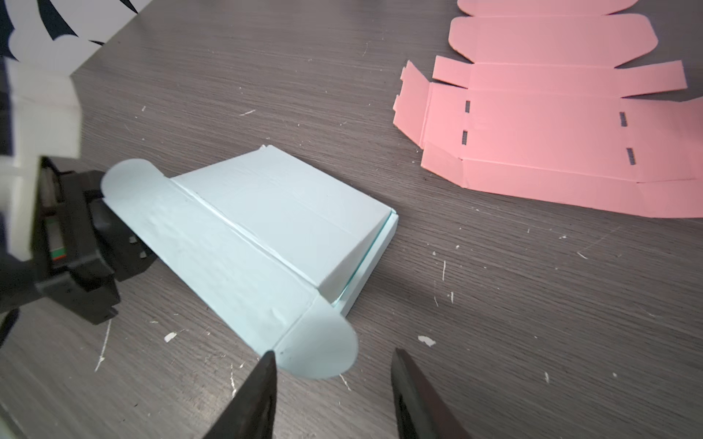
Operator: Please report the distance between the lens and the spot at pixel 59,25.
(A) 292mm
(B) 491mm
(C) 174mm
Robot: (B) 491mm
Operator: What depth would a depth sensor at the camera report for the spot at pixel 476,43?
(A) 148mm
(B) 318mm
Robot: (B) 318mm
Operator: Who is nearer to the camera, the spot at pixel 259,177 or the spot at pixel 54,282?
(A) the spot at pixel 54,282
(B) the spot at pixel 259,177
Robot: (A) the spot at pixel 54,282
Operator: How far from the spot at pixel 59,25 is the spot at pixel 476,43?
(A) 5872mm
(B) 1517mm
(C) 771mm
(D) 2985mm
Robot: (C) 771mm
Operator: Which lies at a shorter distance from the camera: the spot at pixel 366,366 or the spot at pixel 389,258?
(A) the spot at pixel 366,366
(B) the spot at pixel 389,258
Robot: (A) the spot at pixel 366,366
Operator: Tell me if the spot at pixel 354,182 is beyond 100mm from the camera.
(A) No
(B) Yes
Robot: (B) Yes
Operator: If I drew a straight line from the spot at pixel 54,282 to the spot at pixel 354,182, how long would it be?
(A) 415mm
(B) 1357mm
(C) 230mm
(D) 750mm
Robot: (C) 230mm
